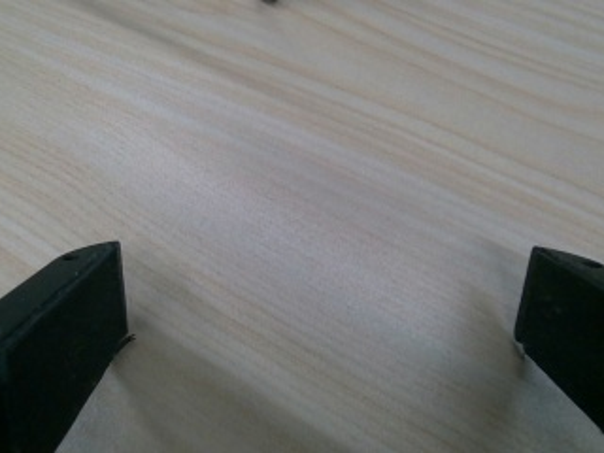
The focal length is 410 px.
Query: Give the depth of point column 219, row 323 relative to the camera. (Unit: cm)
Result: 9.8 centimetres
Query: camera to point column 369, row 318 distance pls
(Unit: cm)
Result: 10.1 centimetres
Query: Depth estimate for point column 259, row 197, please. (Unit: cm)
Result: 11.2 centimetres
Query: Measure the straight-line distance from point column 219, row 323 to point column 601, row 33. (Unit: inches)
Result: 6.4 inches
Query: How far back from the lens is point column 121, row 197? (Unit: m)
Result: 0.109 metres
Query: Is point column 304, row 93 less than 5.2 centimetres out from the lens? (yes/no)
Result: No
